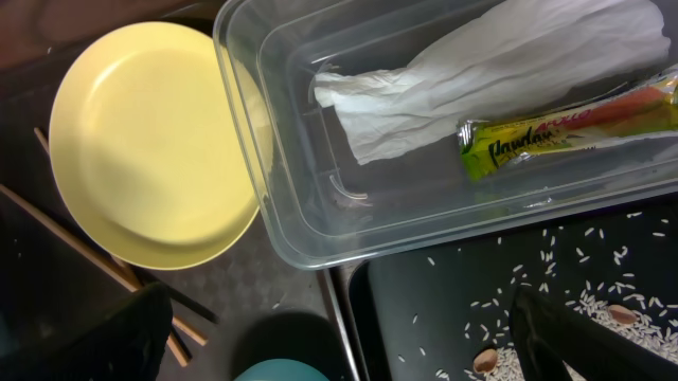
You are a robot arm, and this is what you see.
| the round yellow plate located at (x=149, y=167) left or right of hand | Left |
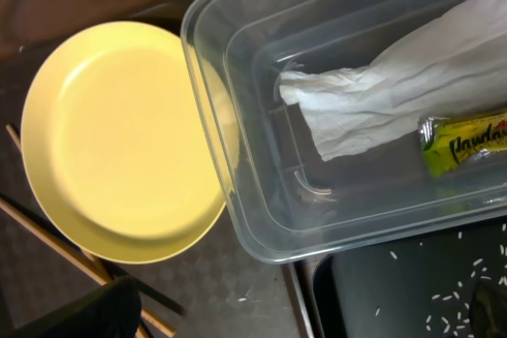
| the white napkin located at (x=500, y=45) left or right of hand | Right |
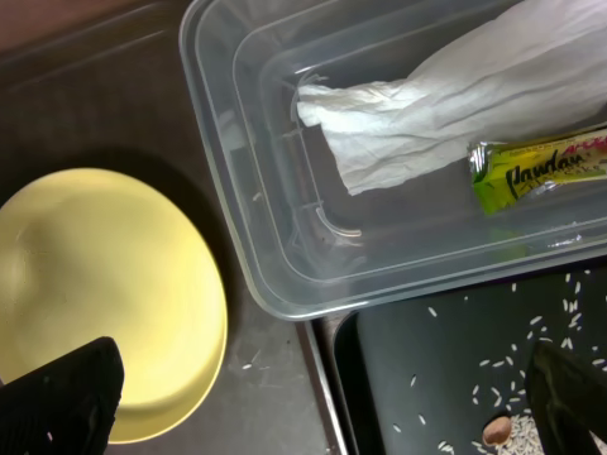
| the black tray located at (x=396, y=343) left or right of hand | Right |
